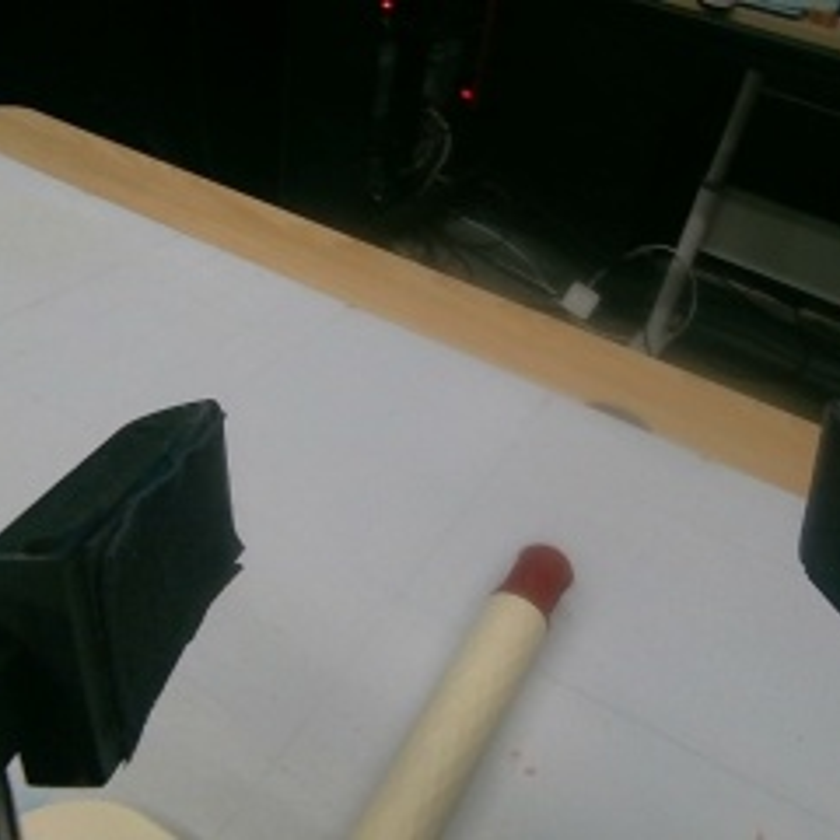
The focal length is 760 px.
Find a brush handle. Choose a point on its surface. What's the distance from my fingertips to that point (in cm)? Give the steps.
Where the fingertips would meet: at (517, 464), depth ≈ 11.2 cm
Brush handle: at (477, 691), depth ≈ 22.8 cm
Forward = object depth - fingertip depth = 22.8 - 11.2 = 11.6 cm
Right of the fingertips ≈ -0.3 cm
Down from the fingertips ≈ 7.5 cm
Total distance = sqrt(forward^2 + right^2 + down^2) = sqrt(11.6^2 + (-0.3)^2 + 7.5^2) = 13.8 cm
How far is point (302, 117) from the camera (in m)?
1.573
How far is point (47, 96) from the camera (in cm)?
114.2
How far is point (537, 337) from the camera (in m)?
0.456
